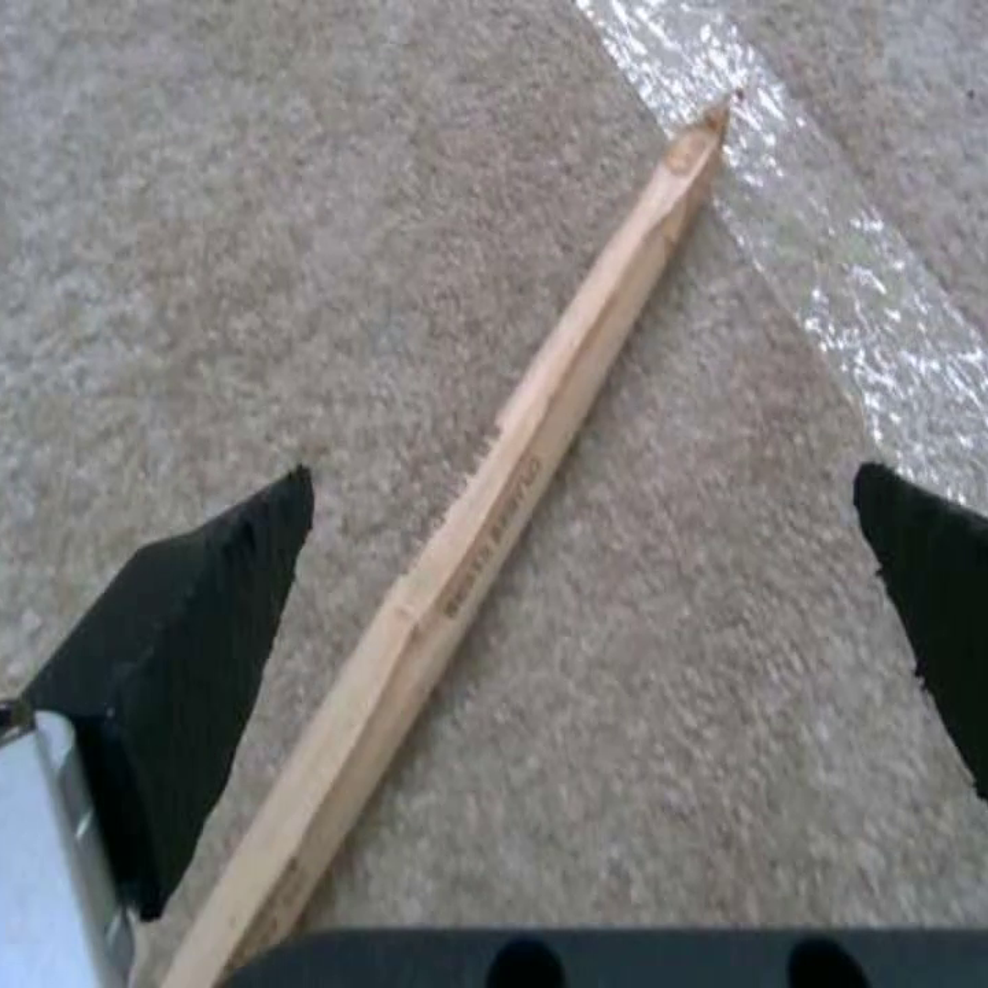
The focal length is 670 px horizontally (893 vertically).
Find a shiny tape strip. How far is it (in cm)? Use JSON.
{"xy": [951, 416], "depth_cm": 17.8}
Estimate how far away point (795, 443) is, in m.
0.176
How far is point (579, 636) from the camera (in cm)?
16.2
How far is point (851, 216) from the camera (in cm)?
19.8
